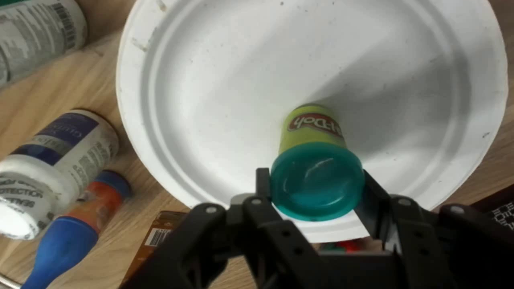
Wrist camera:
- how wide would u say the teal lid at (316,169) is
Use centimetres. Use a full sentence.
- From the image, the width of the teal lid at (316,169) is estimated at 4.6 centimetres.
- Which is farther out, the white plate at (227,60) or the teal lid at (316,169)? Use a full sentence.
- Of the white plate at (227,60) and the teal lid at (316,169), the one with the larger depth is the white plate.
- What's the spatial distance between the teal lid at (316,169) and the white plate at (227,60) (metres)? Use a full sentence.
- The distance of the teal lid at (316,169) from the white plate at (227,60) is about 0.082 metres.
